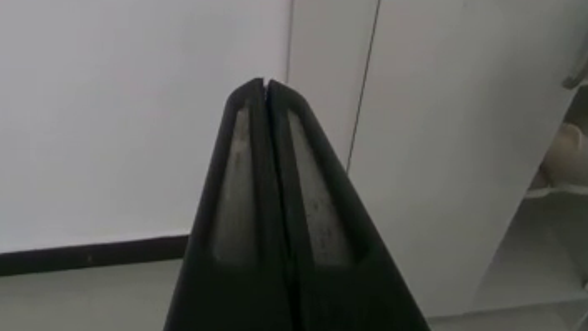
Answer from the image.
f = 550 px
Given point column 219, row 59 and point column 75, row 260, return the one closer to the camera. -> point column 219, row 59
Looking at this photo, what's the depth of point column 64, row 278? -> about 99.1cm
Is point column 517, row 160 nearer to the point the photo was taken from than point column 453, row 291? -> yes
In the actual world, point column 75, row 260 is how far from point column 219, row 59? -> about 49.7cm
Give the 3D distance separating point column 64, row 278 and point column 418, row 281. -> about 63.3cm
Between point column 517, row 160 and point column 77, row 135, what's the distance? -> about 58.9cm
